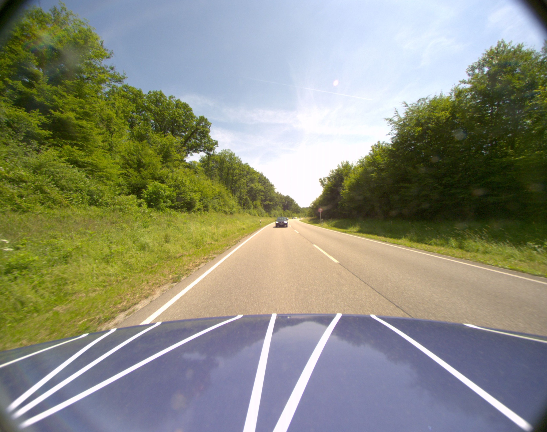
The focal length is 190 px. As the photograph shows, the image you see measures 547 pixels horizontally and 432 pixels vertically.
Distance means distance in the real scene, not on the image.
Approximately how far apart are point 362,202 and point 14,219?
103 feet

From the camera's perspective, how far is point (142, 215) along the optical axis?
41.8 feet

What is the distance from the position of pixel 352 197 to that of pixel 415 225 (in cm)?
1721

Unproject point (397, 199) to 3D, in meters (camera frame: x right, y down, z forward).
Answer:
(12.24, -1.91, 19.19)

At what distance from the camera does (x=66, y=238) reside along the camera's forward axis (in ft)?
22.5

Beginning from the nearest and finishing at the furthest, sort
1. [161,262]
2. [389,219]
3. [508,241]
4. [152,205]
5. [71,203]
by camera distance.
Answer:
[161,262] < [508,241] < [71,203] < [152,205] < [389,219]

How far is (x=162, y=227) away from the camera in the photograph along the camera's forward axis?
12484 mm

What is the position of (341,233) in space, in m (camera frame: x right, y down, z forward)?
(6.31, 1.44, 18.12)

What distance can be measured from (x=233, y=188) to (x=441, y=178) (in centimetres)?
5048

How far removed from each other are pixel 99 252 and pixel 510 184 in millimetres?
20014

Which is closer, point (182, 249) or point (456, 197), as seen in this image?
point (182, 249)

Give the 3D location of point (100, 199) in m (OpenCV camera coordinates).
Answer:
(-10.30, -1.10, 11.40)

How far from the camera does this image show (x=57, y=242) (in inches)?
256

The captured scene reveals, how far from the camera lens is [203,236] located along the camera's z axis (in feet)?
43.9

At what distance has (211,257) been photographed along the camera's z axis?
840 cm

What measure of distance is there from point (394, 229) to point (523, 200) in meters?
7.28

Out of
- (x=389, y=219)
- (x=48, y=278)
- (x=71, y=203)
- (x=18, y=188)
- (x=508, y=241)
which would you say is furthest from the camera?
(x=389, y=219)

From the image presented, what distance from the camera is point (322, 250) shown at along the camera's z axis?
9150 mm

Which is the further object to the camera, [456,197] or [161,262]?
[456,197]

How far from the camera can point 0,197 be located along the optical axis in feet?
23.3

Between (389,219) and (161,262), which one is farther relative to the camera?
(389,219)

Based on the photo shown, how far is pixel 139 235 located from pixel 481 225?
18.2 meters

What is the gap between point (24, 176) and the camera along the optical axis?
8.01 meters
